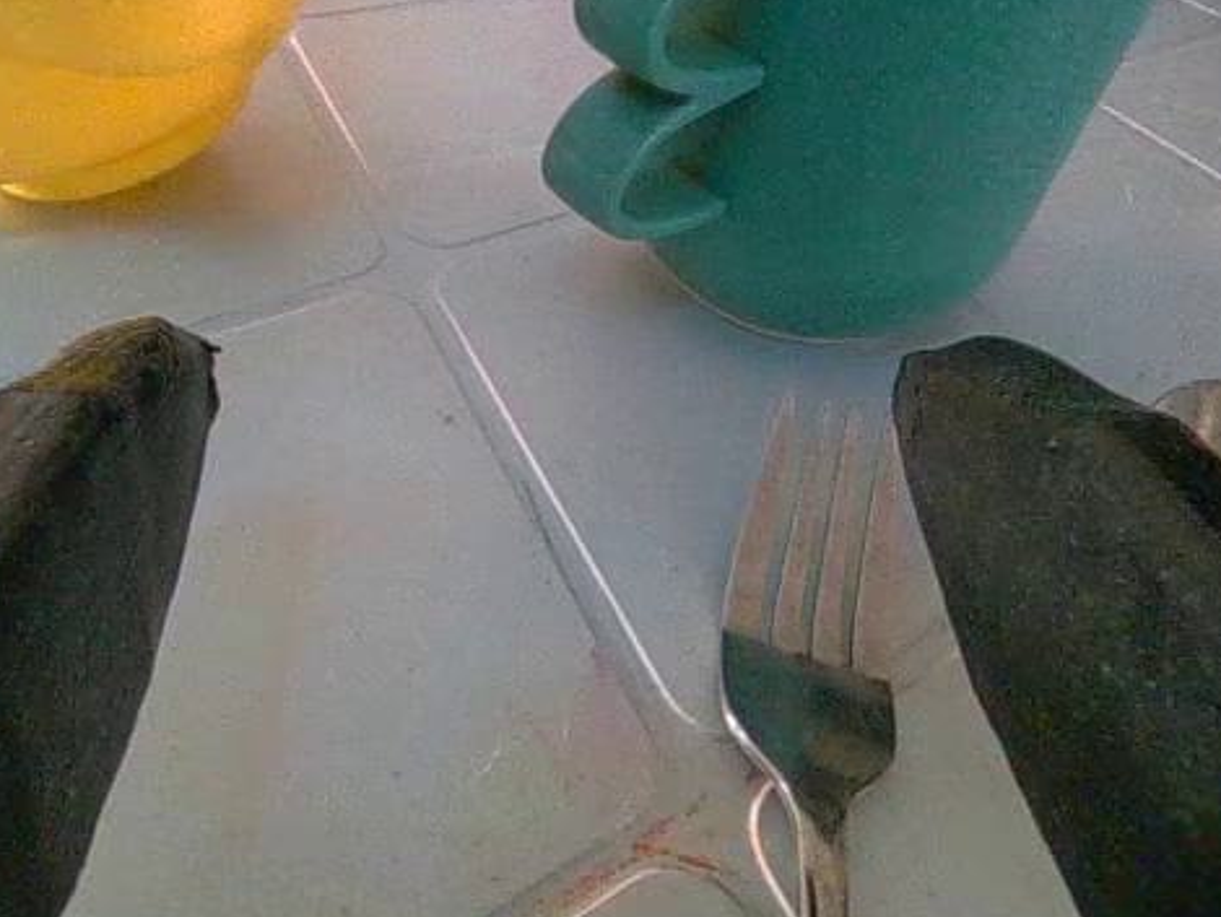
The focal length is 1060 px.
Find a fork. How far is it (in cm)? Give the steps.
Location: (809, 715)
Opposite edges: (723, 665), (873, 667)
Size in pixels = √((873 − 723)² + (667 − 665)²) = 150 px
Physical size ≈ 2.0 cm
Distance = focal length × physical size / size in pixels = 1060 × 2.0 / 150 = 14.1 cm
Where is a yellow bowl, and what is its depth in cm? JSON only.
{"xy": [58, 42], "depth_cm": 16.0}
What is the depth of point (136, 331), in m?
0.089
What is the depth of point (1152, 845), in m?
0.066
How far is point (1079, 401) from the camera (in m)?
0.080
